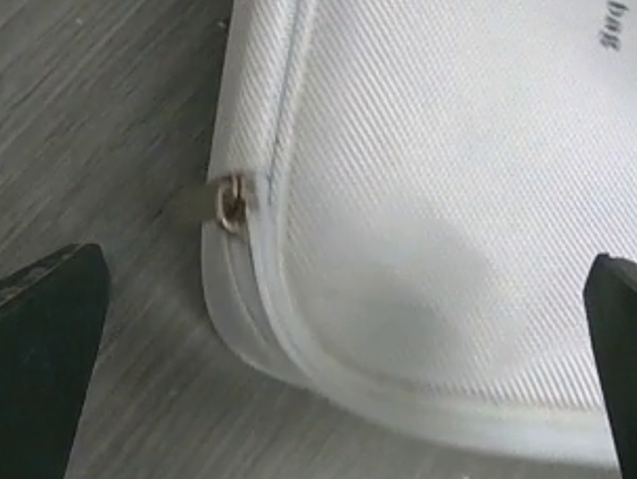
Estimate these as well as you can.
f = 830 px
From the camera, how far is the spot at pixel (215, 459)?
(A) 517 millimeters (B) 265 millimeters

B

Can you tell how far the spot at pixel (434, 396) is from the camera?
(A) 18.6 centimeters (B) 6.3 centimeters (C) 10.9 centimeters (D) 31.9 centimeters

A

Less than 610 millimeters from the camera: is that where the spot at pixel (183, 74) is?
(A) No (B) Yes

B

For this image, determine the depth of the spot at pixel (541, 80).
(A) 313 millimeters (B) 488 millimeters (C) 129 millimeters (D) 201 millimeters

D

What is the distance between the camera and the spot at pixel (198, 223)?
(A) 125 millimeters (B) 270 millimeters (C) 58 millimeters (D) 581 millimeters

B

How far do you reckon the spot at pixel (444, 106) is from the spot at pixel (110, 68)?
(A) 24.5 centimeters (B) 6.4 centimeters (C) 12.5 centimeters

C

